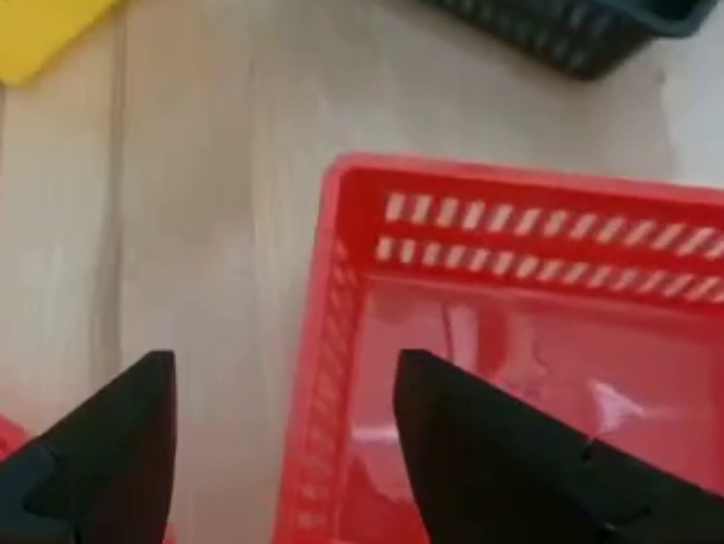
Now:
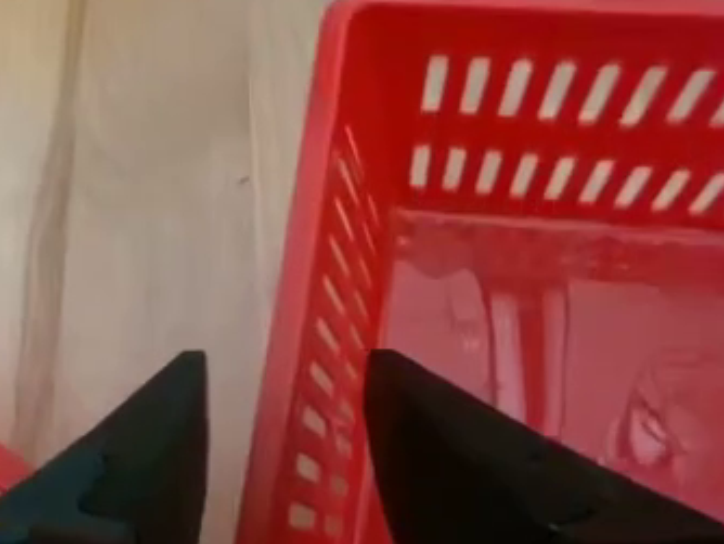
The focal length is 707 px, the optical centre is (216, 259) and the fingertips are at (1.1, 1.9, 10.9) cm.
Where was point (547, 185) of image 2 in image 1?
[470, 263]
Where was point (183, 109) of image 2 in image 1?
[204, 204]
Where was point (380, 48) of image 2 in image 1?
[359, 190]
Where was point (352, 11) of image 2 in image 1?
[342, 171]
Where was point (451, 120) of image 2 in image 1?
[405, 225]
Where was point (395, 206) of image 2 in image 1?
[367, 272]
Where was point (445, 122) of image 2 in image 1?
[401, 226]
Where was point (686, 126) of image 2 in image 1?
[562, 239]
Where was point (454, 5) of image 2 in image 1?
[409, 171]
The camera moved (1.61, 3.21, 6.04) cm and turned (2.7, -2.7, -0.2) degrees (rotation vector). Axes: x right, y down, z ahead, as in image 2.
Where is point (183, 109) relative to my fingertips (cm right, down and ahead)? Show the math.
Same point in image 1: (204, 204)
Lens distortion: small
Without the rotation = (204, 204) rotated by (-2.7, 2.7, 0.2) degrees = (237, 237)
Disparity in y = 237 - 109 = 128 px
Pixels from centre = 237 - 259 = -22 px
Depth = (focal length * move down - pixels from centre * move ahead) / disparity = (707 * 3.21 - (-22) * 6.04) / 128 = (2269.47 - (-132.88)) / 128 = 2402.35 / 128 = 18.8 cm
Right of the camera = (x - centre x) * depth / focal length = (183 - 216) * 18.8 / 707 = -0.9 cm
Down from the camera = (y - centre y) * depth / focal length = (109 - 259) * 18.8 / 707 = -4.0 cm
From the fingertips = (right, down, depth) - fingertips = (-0.9, -4.0, 18.8) - (1.1, 1.9, 10.9) = (-2.0, -5.9, 7.9) cm
If I closed now, would that point be between the fingertips? no
